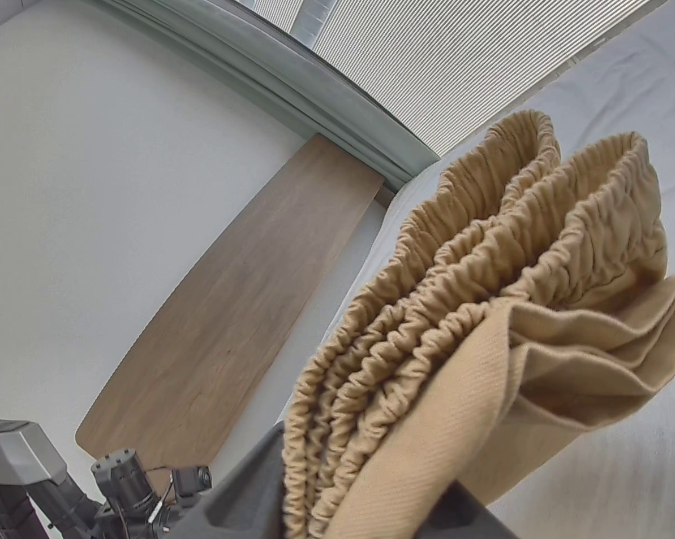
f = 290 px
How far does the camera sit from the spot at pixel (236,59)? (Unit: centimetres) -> 107.0 cm
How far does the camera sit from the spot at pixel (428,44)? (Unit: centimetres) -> 86.5 cm
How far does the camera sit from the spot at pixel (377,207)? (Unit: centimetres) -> 130.8 cm
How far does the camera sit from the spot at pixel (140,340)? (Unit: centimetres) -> 77.7 cm
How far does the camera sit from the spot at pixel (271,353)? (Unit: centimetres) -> 92.0 cm
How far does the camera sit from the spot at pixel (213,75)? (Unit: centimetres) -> 121.7 cm
